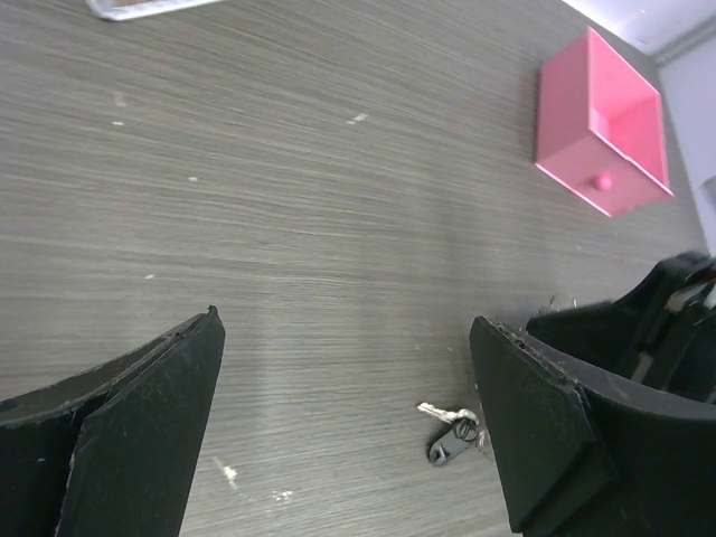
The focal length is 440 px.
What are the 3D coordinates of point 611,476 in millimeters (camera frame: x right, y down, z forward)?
(42, 34, 72)

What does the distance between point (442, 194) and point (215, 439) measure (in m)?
0.285

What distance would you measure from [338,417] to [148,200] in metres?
0.190

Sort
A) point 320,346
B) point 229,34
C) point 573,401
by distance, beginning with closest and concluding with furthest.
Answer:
point 573,401 < point 320,346 < point 229,34

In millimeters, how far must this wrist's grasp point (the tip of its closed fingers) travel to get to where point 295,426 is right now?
165

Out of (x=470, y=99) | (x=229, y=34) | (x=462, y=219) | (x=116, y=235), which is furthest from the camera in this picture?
(x=470, y=99)

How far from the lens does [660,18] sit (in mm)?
752

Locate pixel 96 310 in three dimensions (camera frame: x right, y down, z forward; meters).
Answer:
(-0.147, 0.022, 0.244)

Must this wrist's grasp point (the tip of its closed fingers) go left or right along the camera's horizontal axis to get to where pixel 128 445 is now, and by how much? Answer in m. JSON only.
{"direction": "left", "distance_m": 0.043}

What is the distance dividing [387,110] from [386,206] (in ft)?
0.325

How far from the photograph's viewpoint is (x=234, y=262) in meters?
0.293

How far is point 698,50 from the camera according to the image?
2.563ft

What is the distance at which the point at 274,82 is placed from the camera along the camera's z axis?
34.8cm

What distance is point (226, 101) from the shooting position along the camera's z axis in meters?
0.321

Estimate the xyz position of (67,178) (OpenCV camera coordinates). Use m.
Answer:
(-0.170, -0.054, 0.253)

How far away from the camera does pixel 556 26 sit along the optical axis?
634 millimetres

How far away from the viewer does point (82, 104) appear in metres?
0.268

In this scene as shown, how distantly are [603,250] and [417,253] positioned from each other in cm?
30.2

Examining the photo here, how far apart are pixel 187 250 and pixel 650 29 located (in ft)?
2.950

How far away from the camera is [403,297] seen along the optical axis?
0.360 metres

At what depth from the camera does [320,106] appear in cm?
36.6

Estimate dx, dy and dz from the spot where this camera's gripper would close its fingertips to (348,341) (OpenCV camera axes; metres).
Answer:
(-0.004, 0.034, 0.174)

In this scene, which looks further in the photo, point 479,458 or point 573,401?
point 479,458

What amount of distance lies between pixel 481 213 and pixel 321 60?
8.16 inches

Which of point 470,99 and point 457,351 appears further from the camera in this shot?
point 470,99

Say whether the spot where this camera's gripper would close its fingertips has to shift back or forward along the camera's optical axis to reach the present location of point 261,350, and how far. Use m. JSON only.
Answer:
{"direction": "forward", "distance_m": 0.138}

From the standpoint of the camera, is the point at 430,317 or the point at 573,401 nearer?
the point at 573,401
